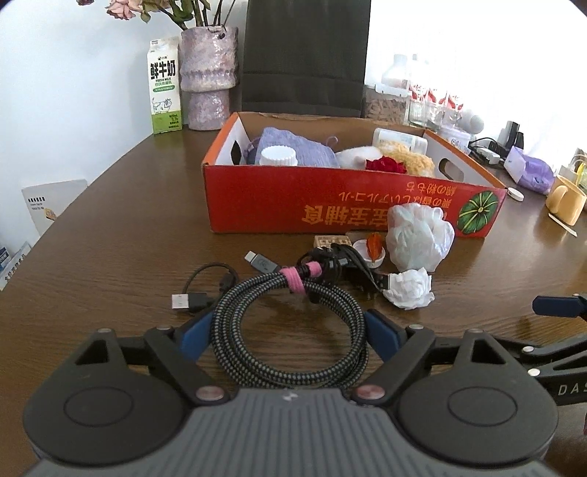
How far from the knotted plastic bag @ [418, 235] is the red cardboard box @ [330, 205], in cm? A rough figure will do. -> 8 cm
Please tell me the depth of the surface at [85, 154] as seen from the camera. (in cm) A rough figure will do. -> 66 cm
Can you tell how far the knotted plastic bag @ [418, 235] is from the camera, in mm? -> 201 mm
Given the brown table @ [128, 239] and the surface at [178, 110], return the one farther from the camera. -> the surface at [178, 110]
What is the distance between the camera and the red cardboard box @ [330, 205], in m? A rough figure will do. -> 0.24 m
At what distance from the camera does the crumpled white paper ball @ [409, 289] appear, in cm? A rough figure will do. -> 19 cm
